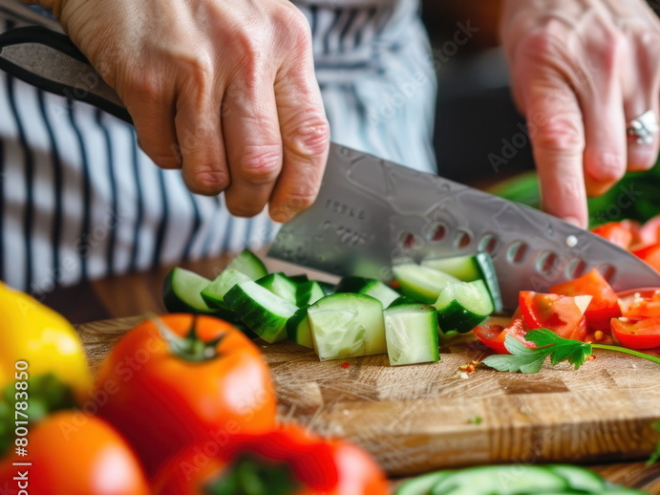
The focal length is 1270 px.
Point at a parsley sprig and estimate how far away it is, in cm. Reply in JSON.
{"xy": [555, 353], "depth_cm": 53.2}
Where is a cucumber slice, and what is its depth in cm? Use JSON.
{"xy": [486, 489], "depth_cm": 42.4}
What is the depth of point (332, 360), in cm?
55.2
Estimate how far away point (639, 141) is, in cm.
71.0
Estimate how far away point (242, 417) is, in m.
0.43
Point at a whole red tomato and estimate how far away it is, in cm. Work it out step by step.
Location: (183, 387)
Edge pixels: (94, 393), (271, 379)
Apparent span = sqrt((271 - 94)^2 + (393 - 379)^2) = 178 px
True span: about 6.1 cm
Distance from the camera = focal length * true span / apparent span = 1270 * 6.1 / 178 = 43.5 cm
